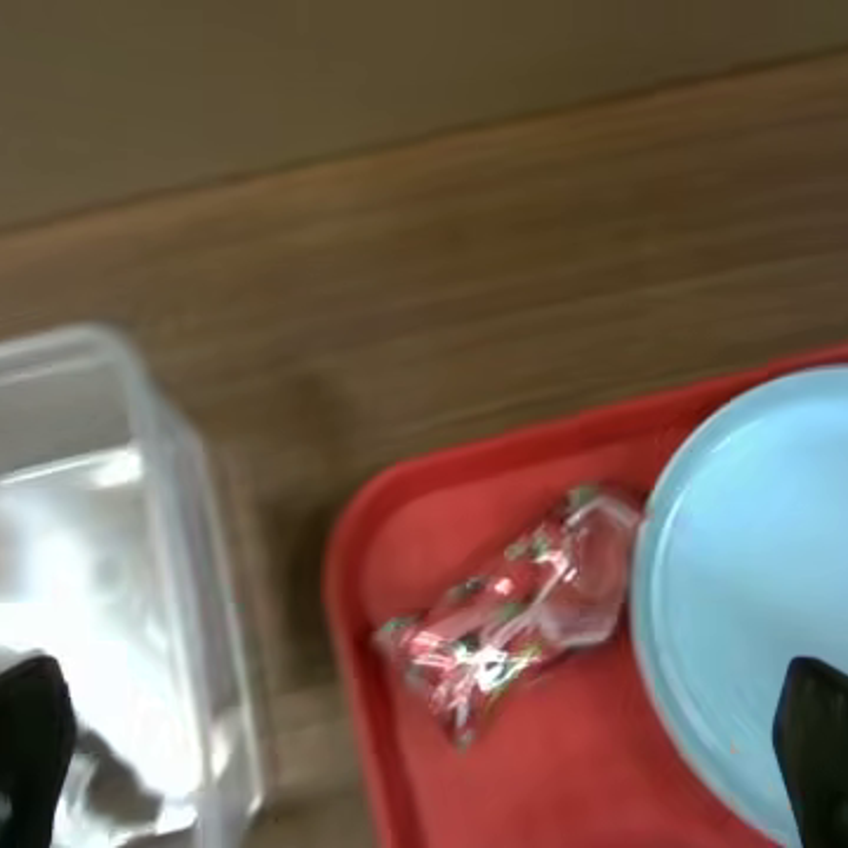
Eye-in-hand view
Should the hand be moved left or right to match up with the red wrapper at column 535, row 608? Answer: right
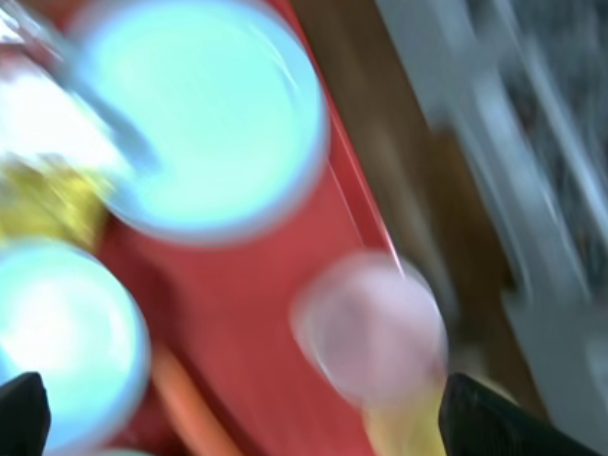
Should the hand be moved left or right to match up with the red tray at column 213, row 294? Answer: left
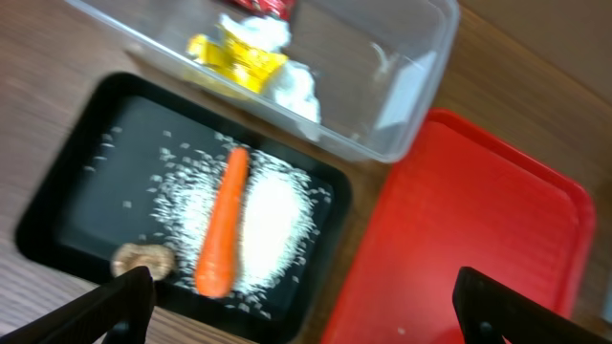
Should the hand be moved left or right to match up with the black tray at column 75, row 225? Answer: left
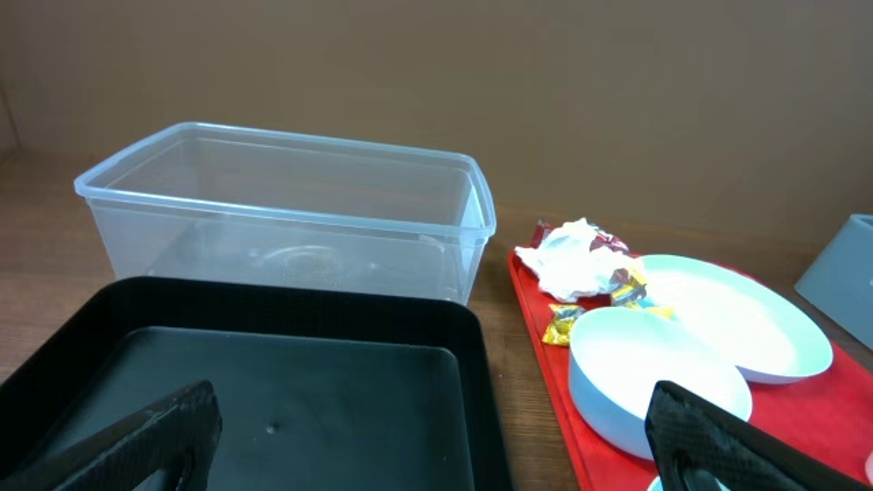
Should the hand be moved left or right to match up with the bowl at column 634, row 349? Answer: right
